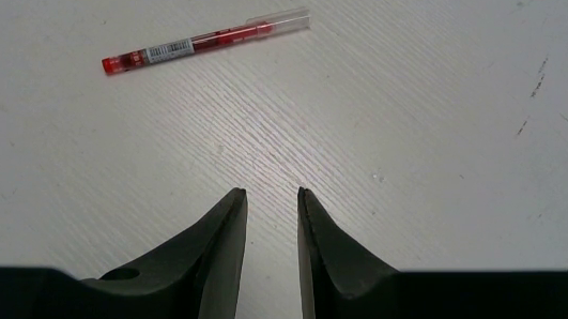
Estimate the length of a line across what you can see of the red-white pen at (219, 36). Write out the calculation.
Actual span ≈ 14.4 cm
Opposite edges: (103, 65), (310, 15)
Span in pixels = √((310 − 103)² + (65 − 15)²) = 213 px
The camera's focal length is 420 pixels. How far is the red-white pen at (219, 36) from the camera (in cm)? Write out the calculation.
Distance from the camera = focal length × actual span ÷ span in pixels = 420 × 14.4 ÷ 213 = 28.4 cm
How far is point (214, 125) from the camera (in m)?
0.273
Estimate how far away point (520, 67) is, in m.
0.312
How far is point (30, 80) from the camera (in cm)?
26.4
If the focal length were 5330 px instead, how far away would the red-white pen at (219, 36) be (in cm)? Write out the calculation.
Distance from the camera = focal length × actual span ÷ span in pixels = 5330 × 14.4 ÷ 213 = 360.3 cm
